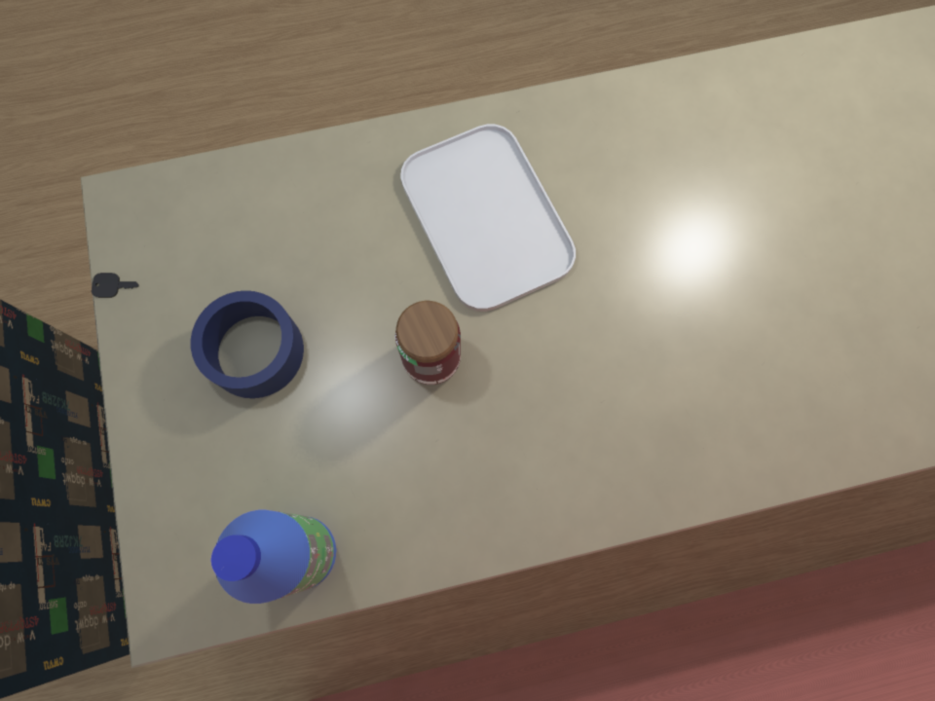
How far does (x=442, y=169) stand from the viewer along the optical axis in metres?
0.77

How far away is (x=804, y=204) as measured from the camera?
0.77m

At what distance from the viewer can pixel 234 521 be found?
0.54 meters

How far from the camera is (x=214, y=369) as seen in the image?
26.23 inches

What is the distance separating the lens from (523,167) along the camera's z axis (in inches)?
30.50

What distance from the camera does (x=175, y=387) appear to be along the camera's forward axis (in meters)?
0.71

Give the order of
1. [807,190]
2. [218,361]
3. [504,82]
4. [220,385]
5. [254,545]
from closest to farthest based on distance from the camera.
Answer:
[254,545], [220,385], [218,361], [807,190], [504,82]

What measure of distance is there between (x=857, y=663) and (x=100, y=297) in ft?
2.80

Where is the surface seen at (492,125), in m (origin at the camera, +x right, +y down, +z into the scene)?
(0.028, -0.250, 0.780)

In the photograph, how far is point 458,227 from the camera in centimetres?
75.6

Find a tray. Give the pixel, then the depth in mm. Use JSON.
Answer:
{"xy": [487, 217], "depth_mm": 759}

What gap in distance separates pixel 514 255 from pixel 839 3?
1416 mm

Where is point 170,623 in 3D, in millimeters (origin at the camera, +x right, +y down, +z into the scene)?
(-275, 253, 652)

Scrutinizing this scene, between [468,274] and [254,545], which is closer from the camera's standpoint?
[254,545]

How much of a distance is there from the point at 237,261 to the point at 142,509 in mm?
266

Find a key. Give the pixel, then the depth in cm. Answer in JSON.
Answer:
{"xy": [109, 284], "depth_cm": 73.5}

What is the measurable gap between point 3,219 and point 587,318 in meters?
1.36

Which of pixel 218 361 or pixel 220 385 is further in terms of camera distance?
pixel 218 361

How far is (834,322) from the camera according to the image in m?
0.73
